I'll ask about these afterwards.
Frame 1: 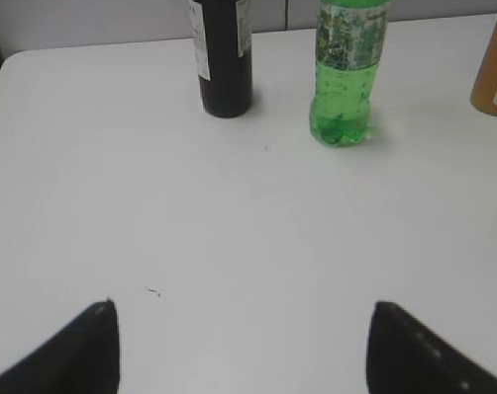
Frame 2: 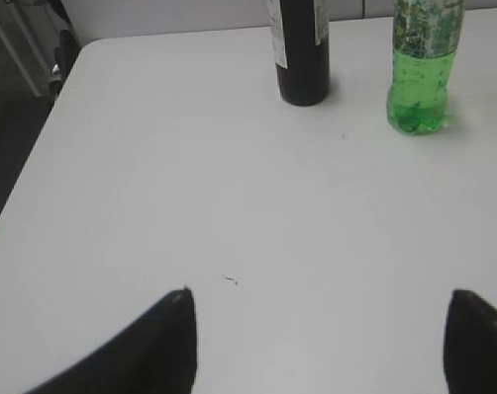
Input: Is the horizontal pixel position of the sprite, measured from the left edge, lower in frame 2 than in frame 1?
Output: no
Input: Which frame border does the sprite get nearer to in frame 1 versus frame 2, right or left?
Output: left
